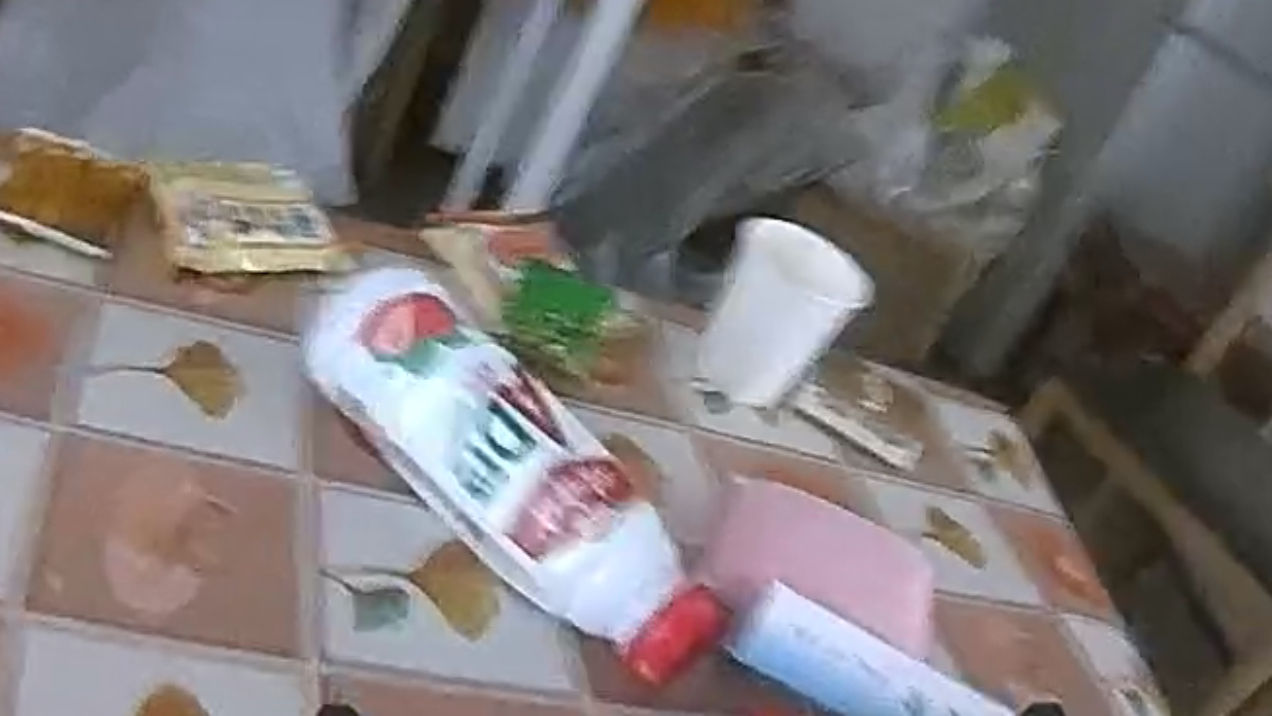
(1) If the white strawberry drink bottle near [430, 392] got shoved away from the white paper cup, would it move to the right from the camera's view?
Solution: no
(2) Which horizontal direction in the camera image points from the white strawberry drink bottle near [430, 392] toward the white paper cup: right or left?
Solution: right
